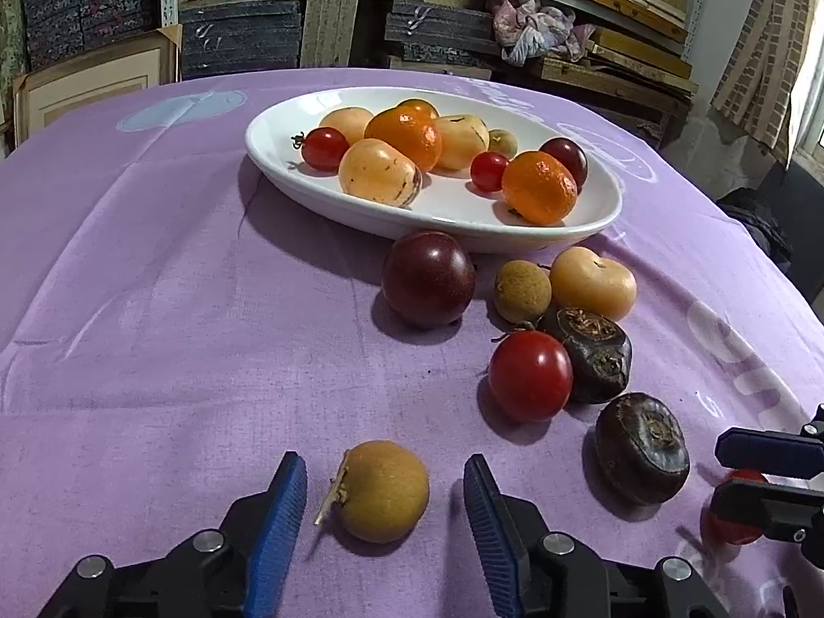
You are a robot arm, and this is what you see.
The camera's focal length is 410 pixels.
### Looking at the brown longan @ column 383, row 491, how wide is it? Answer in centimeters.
It measures about 2.5 cm.

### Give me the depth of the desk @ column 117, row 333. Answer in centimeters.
It's roughly 15.9 cm from the lens.

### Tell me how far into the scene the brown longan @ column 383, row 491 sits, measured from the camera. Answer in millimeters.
That's 106 mm.

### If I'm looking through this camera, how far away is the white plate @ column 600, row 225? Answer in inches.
Estimated at 7.5 in.

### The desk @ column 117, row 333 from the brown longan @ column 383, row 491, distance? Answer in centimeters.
Looks like 14.1 cm.

